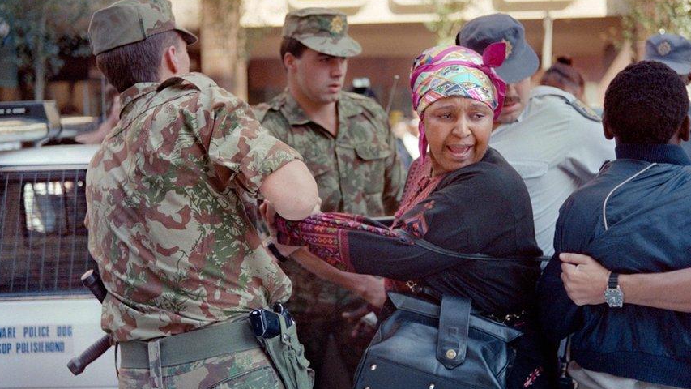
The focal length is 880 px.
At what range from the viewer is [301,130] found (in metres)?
3.67

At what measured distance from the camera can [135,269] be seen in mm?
2247

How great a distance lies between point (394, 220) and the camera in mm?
2526

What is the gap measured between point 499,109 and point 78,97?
17824mm

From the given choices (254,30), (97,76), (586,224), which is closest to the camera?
(586,224)

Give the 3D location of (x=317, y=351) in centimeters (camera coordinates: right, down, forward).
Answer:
(-11, 61, 345)

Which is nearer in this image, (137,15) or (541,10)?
(137,15)

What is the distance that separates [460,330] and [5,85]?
11297 millimetres

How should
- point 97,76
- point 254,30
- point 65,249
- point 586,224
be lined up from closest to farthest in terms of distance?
point 586,224
point 65,249
point 254,30
point 97,76

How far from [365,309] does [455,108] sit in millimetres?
1339

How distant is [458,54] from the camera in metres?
2.31

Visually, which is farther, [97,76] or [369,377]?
[97,76]

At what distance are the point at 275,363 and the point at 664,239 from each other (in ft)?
3.27

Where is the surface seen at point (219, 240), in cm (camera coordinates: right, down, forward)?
(-32, 12, 222)

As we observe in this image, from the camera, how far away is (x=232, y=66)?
52.8ft

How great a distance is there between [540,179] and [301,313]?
119cm

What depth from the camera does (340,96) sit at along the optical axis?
386 centimetres

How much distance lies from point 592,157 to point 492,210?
679 mm

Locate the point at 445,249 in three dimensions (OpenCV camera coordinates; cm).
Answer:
(25, 14, 222)

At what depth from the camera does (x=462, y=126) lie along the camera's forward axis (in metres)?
2.27

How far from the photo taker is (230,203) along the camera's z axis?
2.25 m

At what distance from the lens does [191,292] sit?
2.22 m

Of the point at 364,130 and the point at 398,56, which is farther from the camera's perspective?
the point at 398,56
